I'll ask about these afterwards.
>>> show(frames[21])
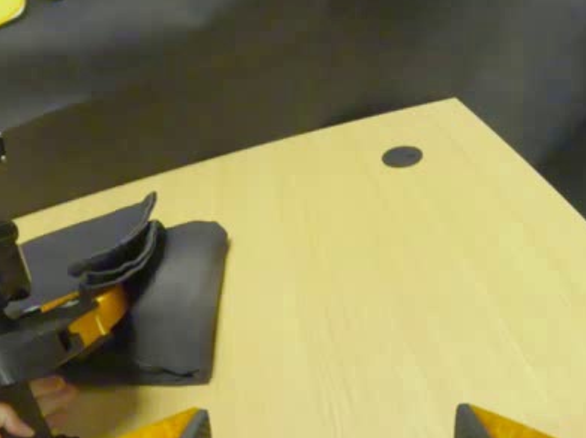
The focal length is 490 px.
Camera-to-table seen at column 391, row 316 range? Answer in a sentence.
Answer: The table seen at column 391, row 316 is at a depth of 41.8 centimeters.
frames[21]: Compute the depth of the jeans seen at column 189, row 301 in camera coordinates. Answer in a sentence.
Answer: The photo places the jeans seen at column 189, row 301 at a depth of 46.6 centimeters.
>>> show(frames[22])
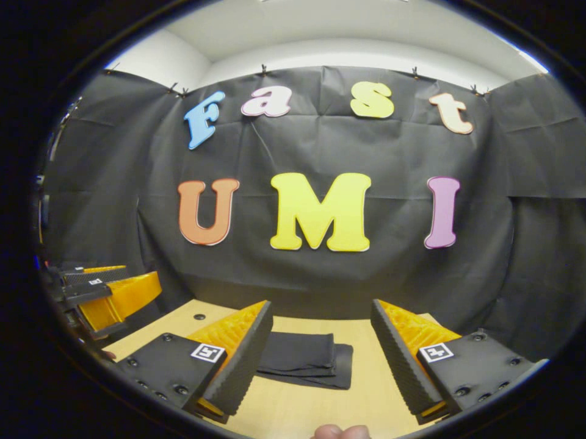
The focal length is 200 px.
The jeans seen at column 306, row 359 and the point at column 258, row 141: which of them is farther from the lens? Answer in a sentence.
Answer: Checking the jeans seen at column 306, row 359 against the point at column 258, row 141, the farther from the camera turns out to be the point at column 258, row 141.
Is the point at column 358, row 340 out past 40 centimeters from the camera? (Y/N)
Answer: Y
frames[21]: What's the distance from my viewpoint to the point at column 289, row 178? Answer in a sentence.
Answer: The camera sees the point at column 289, row 178 at a depth of 65.8 centimeters.
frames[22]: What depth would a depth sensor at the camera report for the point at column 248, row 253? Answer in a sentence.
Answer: The point at column 248, row 253 lies at roughly 70.6 centimeters from the camera.
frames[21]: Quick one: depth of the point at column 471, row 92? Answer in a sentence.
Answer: Along the camera's viewing axis, the point at column 471, row 92 is 73.3 centimeters out.
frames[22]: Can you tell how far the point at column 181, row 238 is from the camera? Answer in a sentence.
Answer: By my estimate, the point at column 181, row 238 is 76.2 centimeters from the camera.
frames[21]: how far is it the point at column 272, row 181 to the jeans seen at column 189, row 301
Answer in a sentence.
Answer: Measured point to point, the point at column 272, row 181 and the jeans seen at column 189, row 301 are 25.8 centimeters apart.
